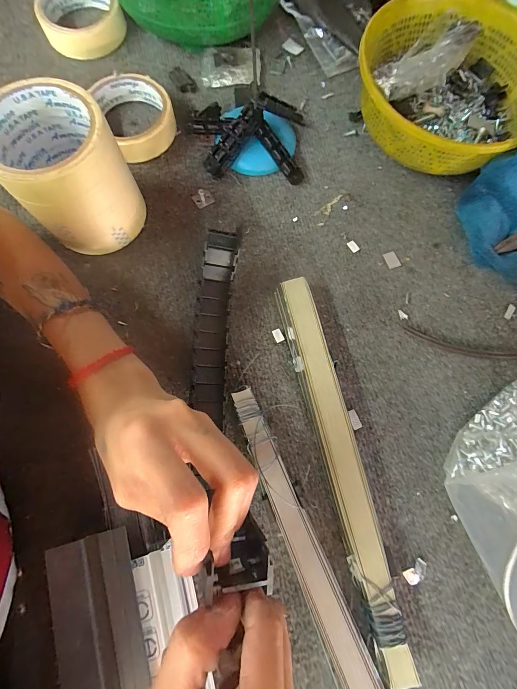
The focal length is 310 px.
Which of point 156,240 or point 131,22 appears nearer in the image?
point 156,240

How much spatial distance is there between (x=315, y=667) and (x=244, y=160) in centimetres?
45.4

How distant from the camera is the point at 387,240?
321 millimetres

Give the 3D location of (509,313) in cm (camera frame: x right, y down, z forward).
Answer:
(24.7, -2.9, 29.7)

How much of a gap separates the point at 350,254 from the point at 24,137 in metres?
0.300

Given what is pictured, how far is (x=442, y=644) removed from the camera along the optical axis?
0.224 m

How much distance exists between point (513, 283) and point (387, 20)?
0.965 ft

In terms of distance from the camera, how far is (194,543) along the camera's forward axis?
0.115 meters

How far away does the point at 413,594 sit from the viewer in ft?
0.769

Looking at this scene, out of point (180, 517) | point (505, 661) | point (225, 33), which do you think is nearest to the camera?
point (180, 517)

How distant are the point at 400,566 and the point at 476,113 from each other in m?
0.454

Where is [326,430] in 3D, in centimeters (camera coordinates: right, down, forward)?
(5.7, 7.2, 25.3)

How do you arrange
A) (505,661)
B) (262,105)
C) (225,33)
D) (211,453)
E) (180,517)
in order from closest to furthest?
(180,517), (211,453), (505,661), (262,105), (225,33)

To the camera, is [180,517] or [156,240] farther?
[156,240]

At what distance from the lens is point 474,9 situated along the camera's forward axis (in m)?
0.321

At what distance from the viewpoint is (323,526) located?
0.817 ft

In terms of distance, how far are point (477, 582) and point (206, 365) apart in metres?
0.284

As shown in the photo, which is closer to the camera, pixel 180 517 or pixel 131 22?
pixel 180 517

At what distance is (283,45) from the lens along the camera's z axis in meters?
0.390

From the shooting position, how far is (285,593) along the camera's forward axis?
0.236 meters

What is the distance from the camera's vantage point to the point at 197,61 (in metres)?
0.380

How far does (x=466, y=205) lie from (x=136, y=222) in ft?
1.095

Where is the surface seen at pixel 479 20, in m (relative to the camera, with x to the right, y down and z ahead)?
(0.225, -0.327, 0.321)
